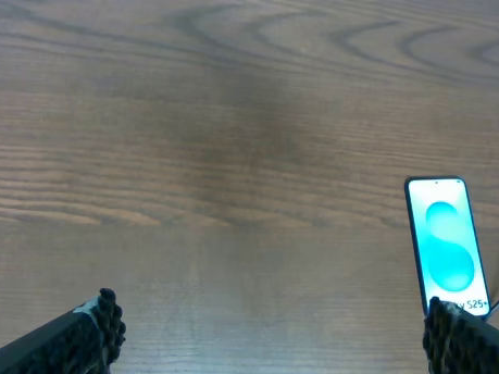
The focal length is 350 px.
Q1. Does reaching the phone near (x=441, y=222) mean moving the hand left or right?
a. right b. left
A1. a

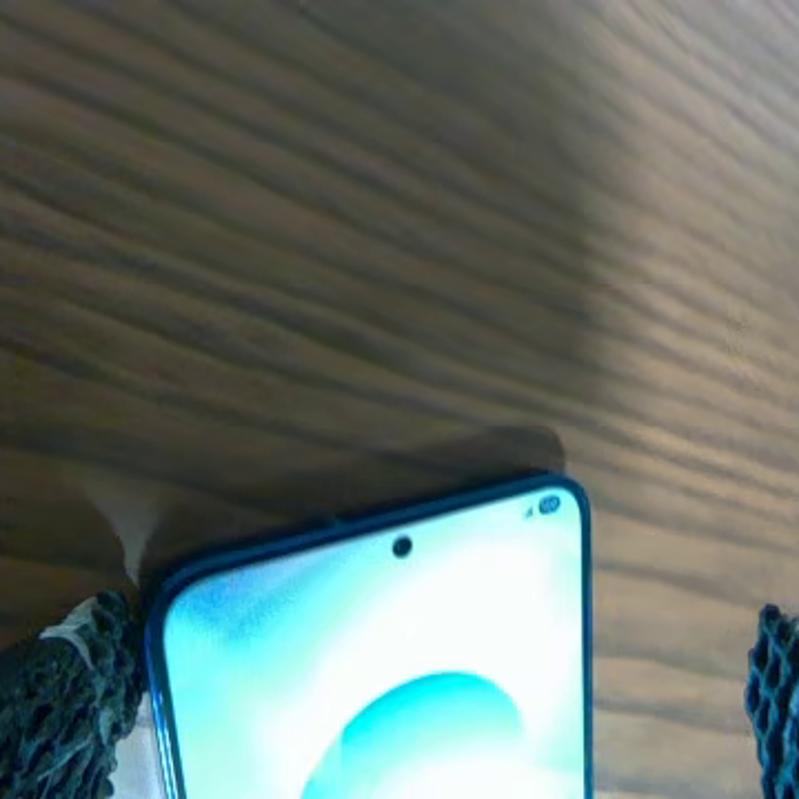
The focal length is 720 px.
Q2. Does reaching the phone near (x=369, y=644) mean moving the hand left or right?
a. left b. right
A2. a

